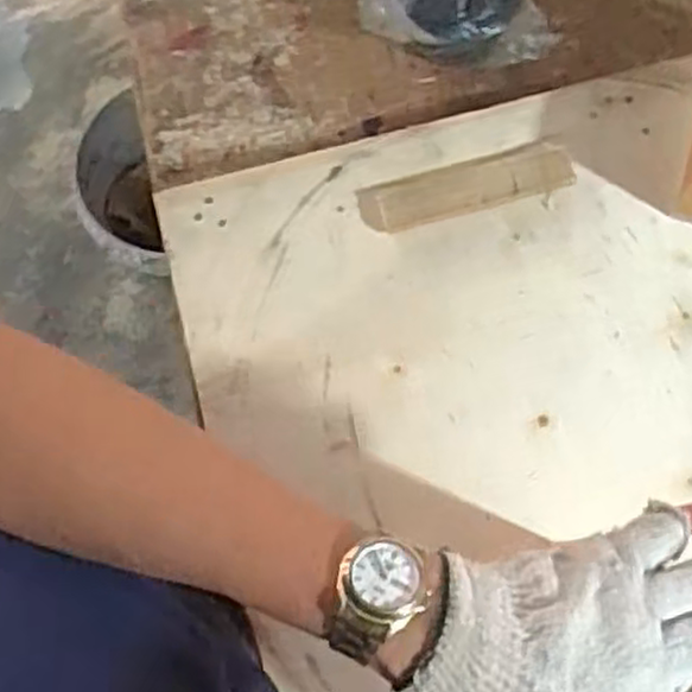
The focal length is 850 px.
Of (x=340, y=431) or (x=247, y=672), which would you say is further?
(x=340, y=431)

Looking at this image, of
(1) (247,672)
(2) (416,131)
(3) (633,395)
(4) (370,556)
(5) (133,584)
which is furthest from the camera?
(2) (416,131)

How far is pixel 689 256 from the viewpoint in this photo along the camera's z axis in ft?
1.999

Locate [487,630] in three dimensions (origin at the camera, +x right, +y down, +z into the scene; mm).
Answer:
(57, 113, 343)

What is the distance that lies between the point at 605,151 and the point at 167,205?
1.105 feet

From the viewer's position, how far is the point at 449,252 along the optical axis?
624 mm

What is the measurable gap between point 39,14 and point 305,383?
4.122 ft

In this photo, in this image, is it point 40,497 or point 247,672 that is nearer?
point 40,497

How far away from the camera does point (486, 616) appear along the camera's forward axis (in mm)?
347

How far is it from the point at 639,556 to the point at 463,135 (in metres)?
0.376

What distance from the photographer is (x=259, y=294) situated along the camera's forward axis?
0.640 meters

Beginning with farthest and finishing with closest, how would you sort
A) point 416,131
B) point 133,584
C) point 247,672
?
point 416,131, point 247,672, point 133,584

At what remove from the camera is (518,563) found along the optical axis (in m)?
0.368

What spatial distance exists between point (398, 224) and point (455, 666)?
367 mm

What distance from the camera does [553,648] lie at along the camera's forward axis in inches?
13.47

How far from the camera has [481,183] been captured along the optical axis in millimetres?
626

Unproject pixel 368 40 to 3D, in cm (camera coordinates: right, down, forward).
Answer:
(1.9, -25.5, 69.6)

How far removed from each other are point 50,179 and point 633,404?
1197 mm

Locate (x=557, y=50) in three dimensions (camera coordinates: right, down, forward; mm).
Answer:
(176, -246, 677)

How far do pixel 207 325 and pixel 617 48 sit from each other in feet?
1.346

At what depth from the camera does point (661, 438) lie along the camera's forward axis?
0.577 metres

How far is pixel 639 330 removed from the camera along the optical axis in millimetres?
597

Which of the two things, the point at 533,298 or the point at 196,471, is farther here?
the point at 533,298
